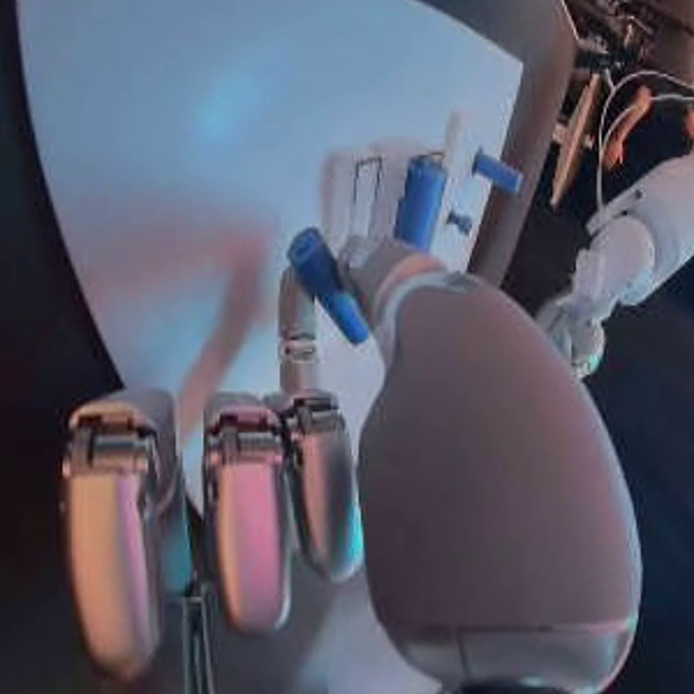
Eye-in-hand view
What's the as-the-crow-flies distance from pixel (223, 241) to pixel (274, 318)? Report lengths in centimetres. A rough figure will do. Return JSON.
=> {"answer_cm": 5}
depth of pixel (207, 137)
Report lengths in centimetres. A rough figure will do. Return JSON.
=> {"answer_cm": 9}
How far is pixel (223, 241) from where the picture was taken? Report lengths in centimetres. A rough figure will do. Return JSON.
=> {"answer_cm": 11}
Pixel (281, 133) from pixel (207, 137), distance? Report lengths in centimetres. A rough figure will do. Return JSON.
=> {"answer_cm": 3}
Need the closer of pixel (447, 40) and pixel (93, 271) to the camera. Return JSON.
=> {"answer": "pixel (93, 271)"}
Distance from camera: which is greater, pixel (274, 318) or pixel (329, 146)? Return JSON.
=> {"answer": "pixel (274, 318)"}
Pixel (281, 133) is how far from the camera? Report lengths in centimetres. A rough figure will do. Return JSON.
=> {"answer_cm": 11}
